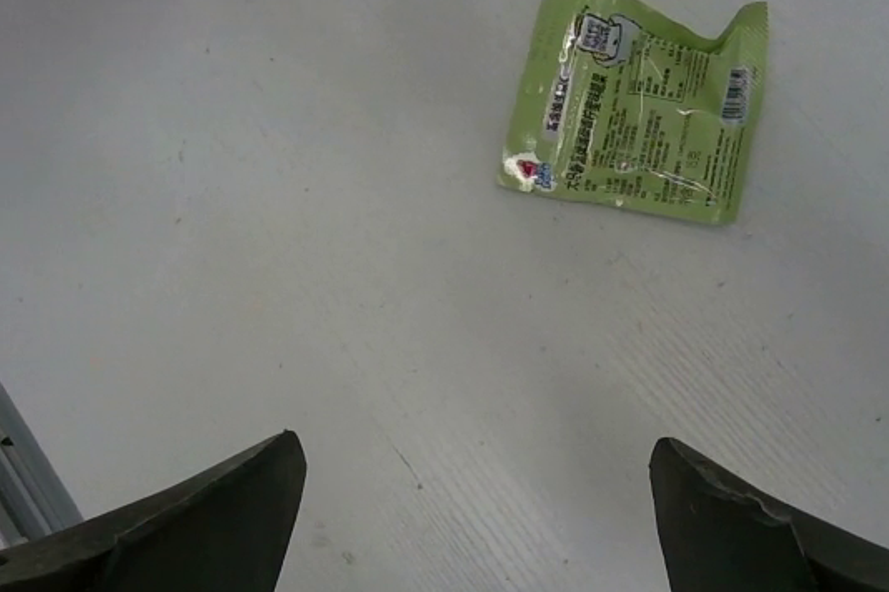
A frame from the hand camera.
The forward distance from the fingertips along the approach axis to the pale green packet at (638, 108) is 0.180 meters.
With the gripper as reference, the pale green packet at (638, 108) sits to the right.
